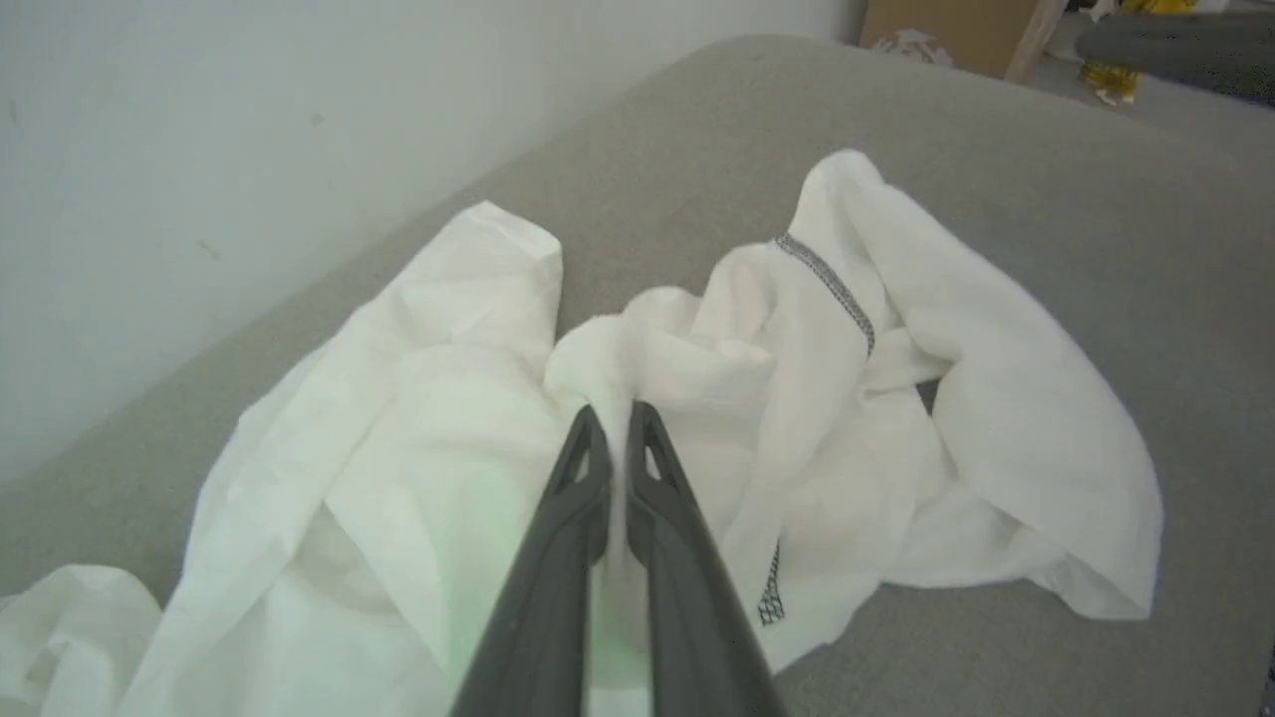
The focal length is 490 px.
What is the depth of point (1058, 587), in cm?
15.5
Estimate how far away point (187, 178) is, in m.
0.344
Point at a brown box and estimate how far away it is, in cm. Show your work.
Pixel: (980, 36)
Edges: (861, 40), (1046, 40)
Size in the image = 1046 − 861 = 185 px
Physical size ≈ 29.2 cm
Depth = focal length × physical size ÷ size in the image = 490 × 29.2 ÷ 185 = 77.3 cm
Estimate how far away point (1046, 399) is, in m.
0.161
